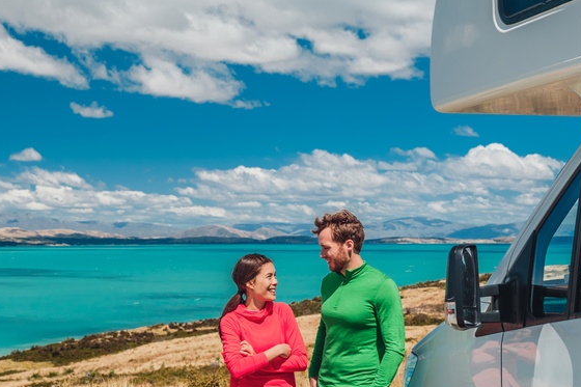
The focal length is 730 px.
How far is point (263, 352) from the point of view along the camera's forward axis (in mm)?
4281

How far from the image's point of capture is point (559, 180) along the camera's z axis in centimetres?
351

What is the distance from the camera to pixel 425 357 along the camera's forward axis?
437 cm

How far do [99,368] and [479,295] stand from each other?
2518cm

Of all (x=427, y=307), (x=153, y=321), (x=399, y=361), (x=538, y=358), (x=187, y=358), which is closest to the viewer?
(x=538, y=358)

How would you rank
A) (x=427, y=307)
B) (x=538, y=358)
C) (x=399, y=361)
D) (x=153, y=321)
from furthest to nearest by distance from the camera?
(x=153, y=321)
(x=427, y=307)
(x=399, y=361)
(x=538, y=358)

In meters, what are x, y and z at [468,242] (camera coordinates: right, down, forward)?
(0.87, 0.24, 3.59)

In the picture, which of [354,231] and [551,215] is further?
[354,231]

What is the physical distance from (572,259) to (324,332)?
1636mm

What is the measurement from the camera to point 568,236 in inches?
132

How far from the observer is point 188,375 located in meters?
18.7

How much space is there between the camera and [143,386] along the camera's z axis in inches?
628

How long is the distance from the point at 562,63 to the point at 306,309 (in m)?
43.2

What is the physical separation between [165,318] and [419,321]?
44210mm

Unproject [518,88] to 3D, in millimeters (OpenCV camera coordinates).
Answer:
(1045, -475, 3411)

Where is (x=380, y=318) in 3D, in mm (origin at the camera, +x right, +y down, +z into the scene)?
(512, 715, 4135)

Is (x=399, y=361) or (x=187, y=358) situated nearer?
(x=399, y=361)

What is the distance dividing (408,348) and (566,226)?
64.2ft

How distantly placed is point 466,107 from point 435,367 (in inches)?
59.4

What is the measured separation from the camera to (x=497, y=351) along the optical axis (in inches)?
142

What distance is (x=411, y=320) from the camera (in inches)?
1206

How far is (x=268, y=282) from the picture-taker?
437 cm
